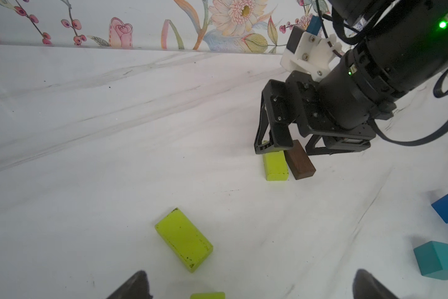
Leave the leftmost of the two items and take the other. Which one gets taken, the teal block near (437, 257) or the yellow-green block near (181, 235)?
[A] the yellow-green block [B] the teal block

B

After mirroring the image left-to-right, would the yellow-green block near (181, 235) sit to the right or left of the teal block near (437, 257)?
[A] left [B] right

B

